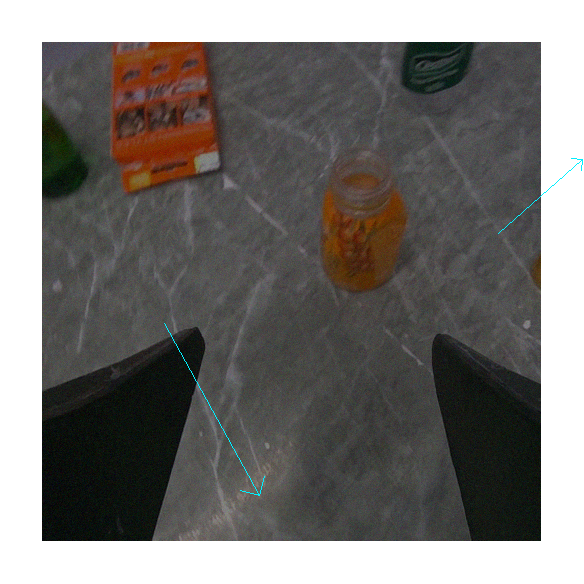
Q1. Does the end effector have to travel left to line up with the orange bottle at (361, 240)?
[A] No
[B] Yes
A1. A

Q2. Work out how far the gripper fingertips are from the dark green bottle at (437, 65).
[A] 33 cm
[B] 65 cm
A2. A

